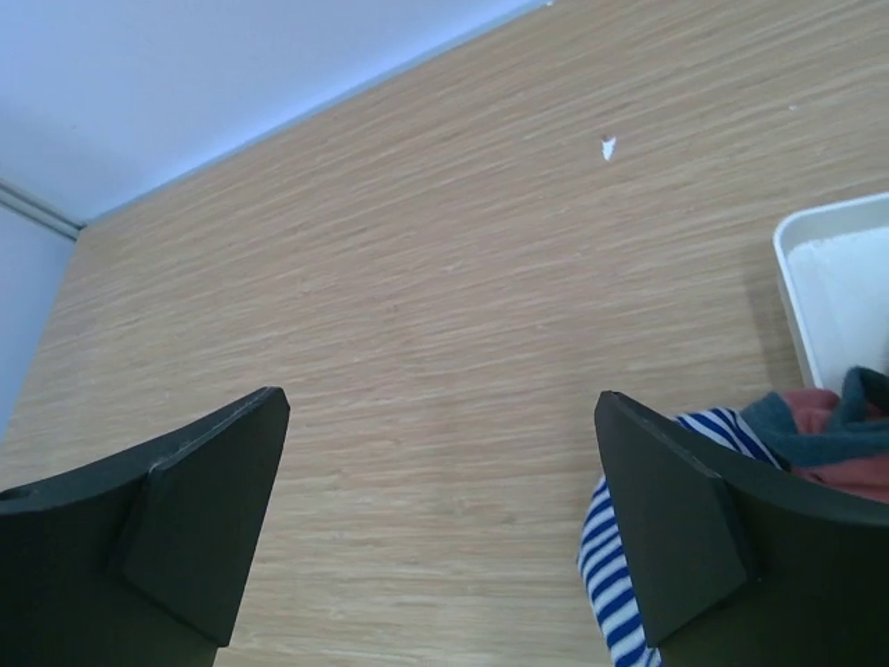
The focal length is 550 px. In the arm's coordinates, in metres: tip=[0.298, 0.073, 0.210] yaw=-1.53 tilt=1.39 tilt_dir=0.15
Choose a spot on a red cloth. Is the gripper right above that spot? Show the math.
Red cloth: at (863, 478)
Where the gripper would land: (621, 511)
Error right in the image ≈ 0.106 m
Error up in the image ≈ -0.005 m (measured parallel to the ground, though from here the point appears above the landing spot)
Image right, in the arm's axes = (cos(yaw), sin(yaw)) = (cos(-1.53), sin(-1.53)) = (0.041, -0.999)
Image up, in the arm's axes = (-sin(yaw), cos(yaw)) = (0.999, 0.041)
Move = error right × image right + error up × image up = 0.106 × (0.041, -0.999) + (-0.005) × (0.999, 0.041) = (-0.001, -0.106) m
Target = tip + move = (0.298, 0.073) + (-0.001, -0.106) = (0.297, -0.033) m
Distance to move = √((-0.001)² + (-0.106)²) = 0.106 m
Lined up (within 0.02 m)? 0.106 ≥ 0.02, so no
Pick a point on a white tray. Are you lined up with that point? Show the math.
White tray: at (831, 249)
Where the gripper would land: (621, 511)
Error right in the image ≈ 0.133 m
Error up in the image ≈ 0.125 m
Image right, in the arm's axes = (cos(yaw), sin(yaw)) = (cos(-1.53), sin(-1.53)) = (0.041, -0.999)
Image up, in the arm's axes = (-sin(yaw), cos(yaw)) = (0.999, 0.041)
Move = error right × image right + error up × image up = 0.133 × (0.041, -0.999) + 0.125 × (0.999, 0.041) = (0.130, -0.128) m
Target = tip + move = (0.298, 0.073) + (0.130, -0.128) = (0.428, -0.055) m
Distance to move = √(0.130² + (-0.128)²) = 0.182 m
Lined up (within 0.02 m)? 0.182 ≥ 0.02, so no
